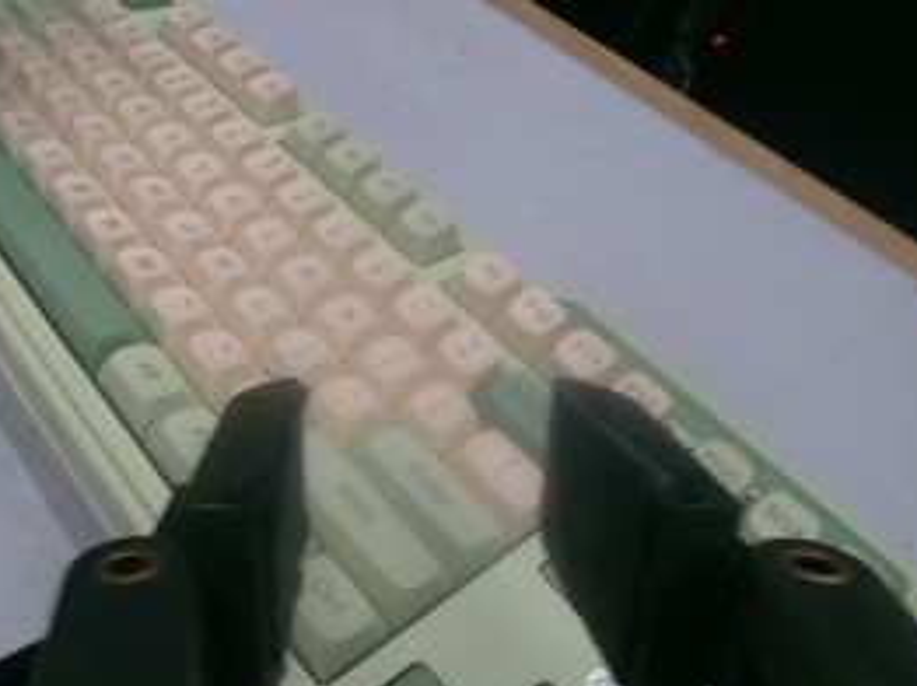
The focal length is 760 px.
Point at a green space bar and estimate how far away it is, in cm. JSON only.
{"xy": [96, 323], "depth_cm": 18.9}
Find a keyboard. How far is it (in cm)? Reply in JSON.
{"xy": [183, 243], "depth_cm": 21.5}
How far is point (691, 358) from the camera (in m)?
0.286
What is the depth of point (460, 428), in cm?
19.0
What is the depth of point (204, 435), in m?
0.173
